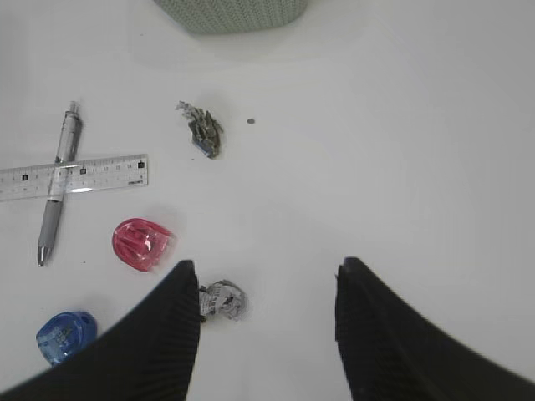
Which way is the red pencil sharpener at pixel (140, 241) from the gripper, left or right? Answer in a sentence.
In the photo, the red pencil sharpener at pixel (140, 241) is found to the left of the gripper.

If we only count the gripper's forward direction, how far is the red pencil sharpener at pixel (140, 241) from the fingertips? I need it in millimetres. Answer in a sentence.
The forward offset of the red pencil sharpener at pixel (140, 241) from the gripper's fingertips along the tool axis is 182 mm.

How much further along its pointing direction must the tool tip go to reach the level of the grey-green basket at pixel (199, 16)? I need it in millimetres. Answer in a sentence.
The grey-green basket at pixel (199, 16) lies ahead of the gripper tips, along the gripper axis, by 269 mm.

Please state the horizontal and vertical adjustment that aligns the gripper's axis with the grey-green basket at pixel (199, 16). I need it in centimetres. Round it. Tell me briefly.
You'd move 5 cm to the left and 6 cm up.

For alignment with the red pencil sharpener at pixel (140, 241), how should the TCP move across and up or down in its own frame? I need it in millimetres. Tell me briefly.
You'd move 97 mm to the left and 103 mm down.

